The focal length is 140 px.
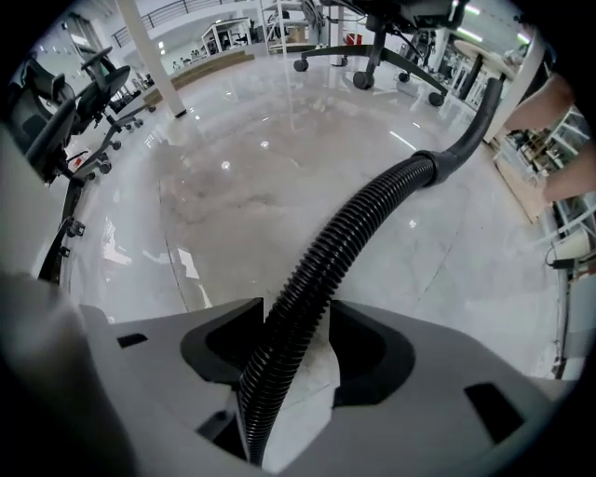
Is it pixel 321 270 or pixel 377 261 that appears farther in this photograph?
pixel 377 261

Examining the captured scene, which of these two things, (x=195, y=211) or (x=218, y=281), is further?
(x=195, y=211)

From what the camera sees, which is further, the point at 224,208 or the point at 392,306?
the point at 224,208

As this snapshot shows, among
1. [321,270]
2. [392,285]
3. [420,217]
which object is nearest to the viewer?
[321,270]

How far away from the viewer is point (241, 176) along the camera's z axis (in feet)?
0.579

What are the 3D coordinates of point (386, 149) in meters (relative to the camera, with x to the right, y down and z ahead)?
(0.146, -0.137, 0.183)

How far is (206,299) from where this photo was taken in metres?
0.121

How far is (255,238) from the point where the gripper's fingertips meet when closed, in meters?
0.070

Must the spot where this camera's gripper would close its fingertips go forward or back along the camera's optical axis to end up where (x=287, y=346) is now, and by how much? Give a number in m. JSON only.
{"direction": "back", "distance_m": 0.029}

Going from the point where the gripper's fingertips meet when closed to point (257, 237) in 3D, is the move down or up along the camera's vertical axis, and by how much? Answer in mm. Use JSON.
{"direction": "up", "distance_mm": 51}

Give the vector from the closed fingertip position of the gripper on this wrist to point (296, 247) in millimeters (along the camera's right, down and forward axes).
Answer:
(7, -41, 29)

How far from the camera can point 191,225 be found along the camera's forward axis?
0.505ft

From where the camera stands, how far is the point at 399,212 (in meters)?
0.141

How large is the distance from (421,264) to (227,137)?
356 millimetres

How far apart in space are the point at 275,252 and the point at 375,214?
95 mm

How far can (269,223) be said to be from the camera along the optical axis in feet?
0.482

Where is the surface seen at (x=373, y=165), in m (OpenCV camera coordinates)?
(0.108, -0.097, 0.170)

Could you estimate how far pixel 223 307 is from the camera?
70mm

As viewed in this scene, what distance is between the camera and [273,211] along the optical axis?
15.2 centimetres

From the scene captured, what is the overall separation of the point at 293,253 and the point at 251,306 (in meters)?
0.065

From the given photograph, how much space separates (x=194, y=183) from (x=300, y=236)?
0.609 feet

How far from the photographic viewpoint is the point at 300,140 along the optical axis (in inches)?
7.81

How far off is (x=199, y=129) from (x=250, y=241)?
0.352m

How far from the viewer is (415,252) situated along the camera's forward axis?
123 mm

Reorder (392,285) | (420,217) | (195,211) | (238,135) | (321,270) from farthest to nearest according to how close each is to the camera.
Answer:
1. (238,135)
2. (195,211)
3. (420,217)
4. (392,285)
5. (321,270)

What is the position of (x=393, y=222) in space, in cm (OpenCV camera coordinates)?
(10.8, -1.4, 13.8)

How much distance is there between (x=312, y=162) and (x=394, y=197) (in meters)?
0.116
